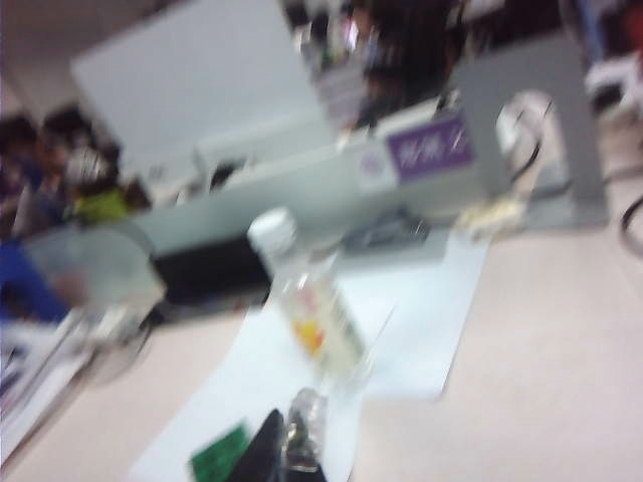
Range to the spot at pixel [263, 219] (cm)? Around 42.9 cm
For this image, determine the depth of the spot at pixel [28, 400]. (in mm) Around 661 mm
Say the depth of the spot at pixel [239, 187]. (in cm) Around 76.0 cm
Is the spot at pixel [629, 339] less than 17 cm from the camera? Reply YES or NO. NO
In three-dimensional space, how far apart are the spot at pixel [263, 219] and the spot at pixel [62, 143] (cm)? Around 260.7 cm
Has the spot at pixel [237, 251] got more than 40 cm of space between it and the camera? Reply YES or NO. YES
